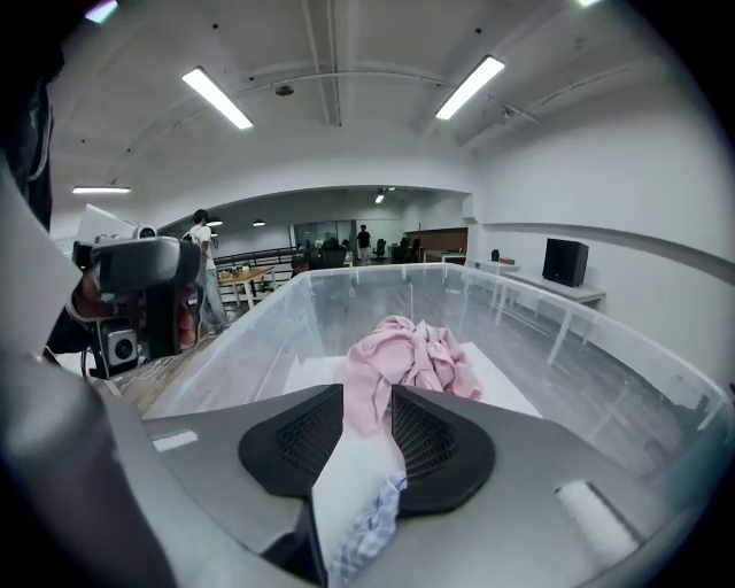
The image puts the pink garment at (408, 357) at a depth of 0.365 m.
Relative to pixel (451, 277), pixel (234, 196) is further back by 2.134 m.
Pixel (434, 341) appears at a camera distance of 0.378 m.
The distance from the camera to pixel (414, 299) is 0.491 m.
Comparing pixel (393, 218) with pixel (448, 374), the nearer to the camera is pixel (448, 374).
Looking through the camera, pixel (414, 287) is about 0.484 m away.
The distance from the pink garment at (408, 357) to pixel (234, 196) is 4.046 m.
